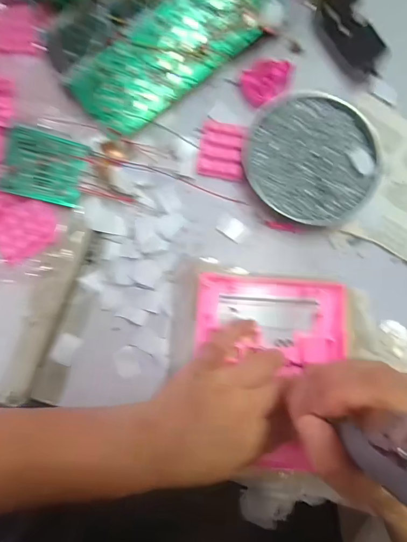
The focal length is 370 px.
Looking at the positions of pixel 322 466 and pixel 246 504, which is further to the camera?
pixel 246 504

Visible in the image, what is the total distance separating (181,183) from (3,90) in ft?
0.62

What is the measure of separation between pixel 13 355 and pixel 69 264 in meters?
0.10

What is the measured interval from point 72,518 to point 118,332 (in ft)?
0.62

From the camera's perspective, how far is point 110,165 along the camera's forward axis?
1.200 ft

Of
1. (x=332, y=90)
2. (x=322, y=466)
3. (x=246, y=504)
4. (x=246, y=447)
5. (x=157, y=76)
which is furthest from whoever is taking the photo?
(x=332, y=90)

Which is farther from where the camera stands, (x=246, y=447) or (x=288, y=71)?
(x=288, y=71)

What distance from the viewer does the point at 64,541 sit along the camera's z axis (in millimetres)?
348

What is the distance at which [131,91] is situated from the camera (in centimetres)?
36.3

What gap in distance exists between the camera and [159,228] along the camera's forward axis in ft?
1.21

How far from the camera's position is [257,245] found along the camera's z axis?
37.7cm

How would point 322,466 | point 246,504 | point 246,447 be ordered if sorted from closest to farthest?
point 322,466 < point 246,447 < point 246,504

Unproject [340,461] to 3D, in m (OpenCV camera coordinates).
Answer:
(0.073, 0.101, 0.193)

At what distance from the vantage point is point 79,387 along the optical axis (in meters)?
0.35

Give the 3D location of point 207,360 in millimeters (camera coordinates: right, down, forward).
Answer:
(3, 68, 276)

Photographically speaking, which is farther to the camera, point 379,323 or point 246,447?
point 379,323

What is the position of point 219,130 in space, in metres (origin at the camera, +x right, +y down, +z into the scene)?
(0.017, -0.144, 0.376)

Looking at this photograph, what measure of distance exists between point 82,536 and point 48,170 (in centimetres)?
35.7

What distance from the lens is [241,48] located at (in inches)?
14.81

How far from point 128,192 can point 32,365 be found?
19.1 centimetres

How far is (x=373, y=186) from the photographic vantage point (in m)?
0.37

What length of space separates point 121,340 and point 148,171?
0.17 meters

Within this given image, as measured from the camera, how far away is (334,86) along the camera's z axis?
0.41 m
